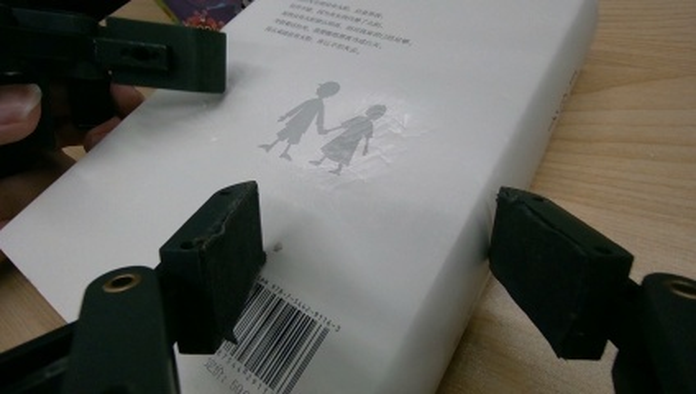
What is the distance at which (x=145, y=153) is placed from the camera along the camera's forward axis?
14.0 cm

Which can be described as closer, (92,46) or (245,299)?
(245,299)

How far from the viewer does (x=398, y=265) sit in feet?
0.29

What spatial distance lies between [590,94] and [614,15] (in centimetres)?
6.7

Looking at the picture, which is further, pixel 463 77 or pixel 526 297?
pixel 463 77

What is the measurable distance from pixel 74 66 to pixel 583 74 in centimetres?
21.5

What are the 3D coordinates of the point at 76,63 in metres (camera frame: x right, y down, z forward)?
(-0.093, -0.047, 0.122)

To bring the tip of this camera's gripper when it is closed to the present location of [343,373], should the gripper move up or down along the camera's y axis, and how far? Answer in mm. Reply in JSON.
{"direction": "down", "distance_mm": 31}

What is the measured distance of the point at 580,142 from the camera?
0.486 feet

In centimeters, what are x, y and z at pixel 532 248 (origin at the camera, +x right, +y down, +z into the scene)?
(4.2, 1.1, 8.0)

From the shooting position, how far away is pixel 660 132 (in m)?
0.14

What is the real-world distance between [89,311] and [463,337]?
0.339 feet

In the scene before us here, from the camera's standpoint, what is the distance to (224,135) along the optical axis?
13.5cm

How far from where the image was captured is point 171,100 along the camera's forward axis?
0.524 feet

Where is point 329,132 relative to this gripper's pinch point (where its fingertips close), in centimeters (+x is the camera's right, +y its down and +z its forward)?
(-1.5, -3.1, 1.0)

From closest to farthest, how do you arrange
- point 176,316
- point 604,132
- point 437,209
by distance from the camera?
point 176,316 → point 437,209 → point 604,132

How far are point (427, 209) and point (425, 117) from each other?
1.37 inches

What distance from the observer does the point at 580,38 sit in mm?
136

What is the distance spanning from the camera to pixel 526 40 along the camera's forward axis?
0.12 meters

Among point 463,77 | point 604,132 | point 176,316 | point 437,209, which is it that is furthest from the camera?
point 604,132

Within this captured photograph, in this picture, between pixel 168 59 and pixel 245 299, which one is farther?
pixel 168 59

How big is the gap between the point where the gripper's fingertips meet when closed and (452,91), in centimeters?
5.2

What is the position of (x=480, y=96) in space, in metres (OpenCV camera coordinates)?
(0.043, -0.032, 0.113)

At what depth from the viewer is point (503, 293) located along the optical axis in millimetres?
121

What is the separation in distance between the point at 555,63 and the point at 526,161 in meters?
0.04

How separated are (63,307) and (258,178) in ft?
0.23

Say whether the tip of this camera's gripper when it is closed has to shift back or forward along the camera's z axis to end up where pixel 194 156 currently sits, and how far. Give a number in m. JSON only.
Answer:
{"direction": "forward", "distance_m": 0.020}
